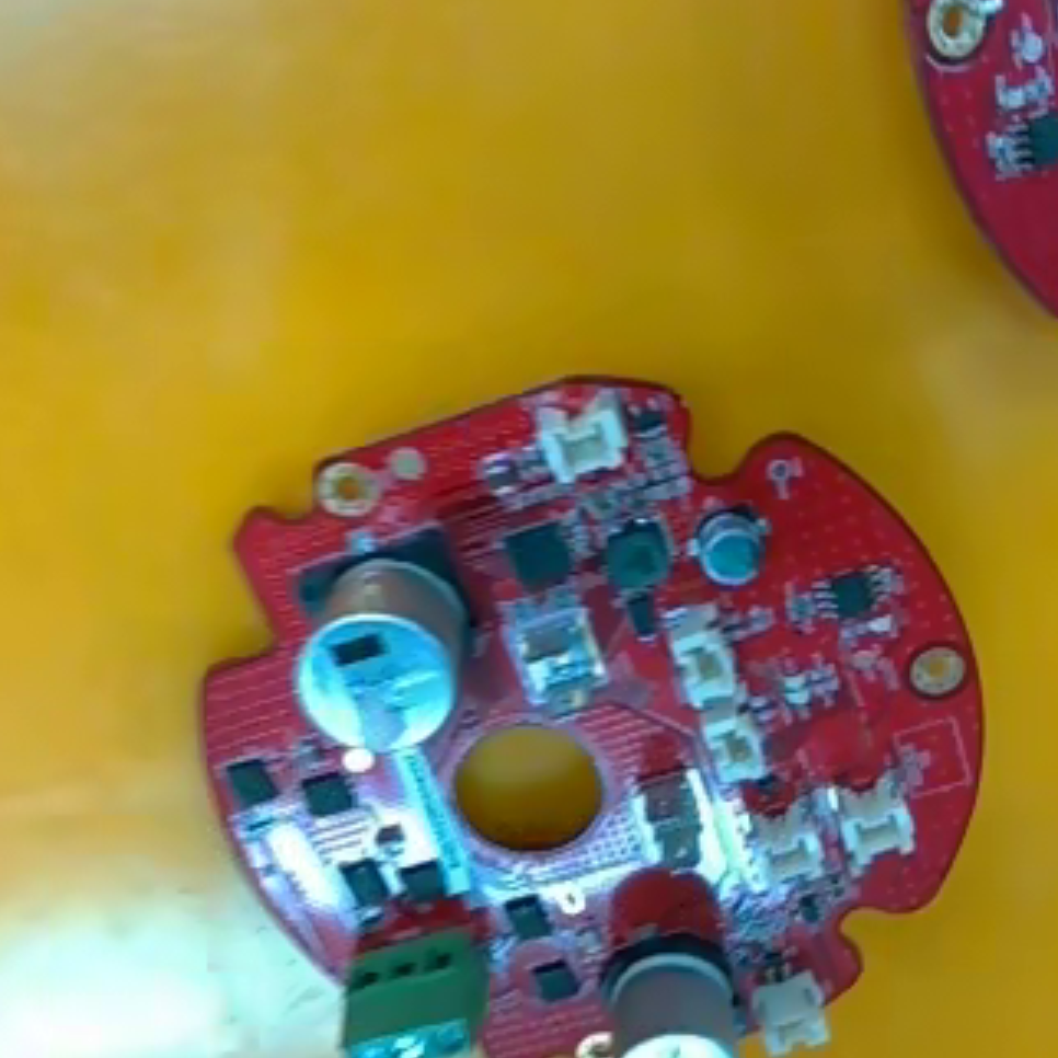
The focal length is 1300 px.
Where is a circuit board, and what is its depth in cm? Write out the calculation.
Location: (589, 740)
Opposite edges: (214, 668), (966, 825)
Size in pixels = sqrt((966 - 214)^2 + (825 - 668)^2) = 768 px
Real size ≈ 9.2 cm
Distance from the camera = focal length * real size / size in pixels = 1300 * 9.2 / 768 = 15.6 cm
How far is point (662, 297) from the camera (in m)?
0.142
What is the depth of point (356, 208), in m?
0.133
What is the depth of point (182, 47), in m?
0.125
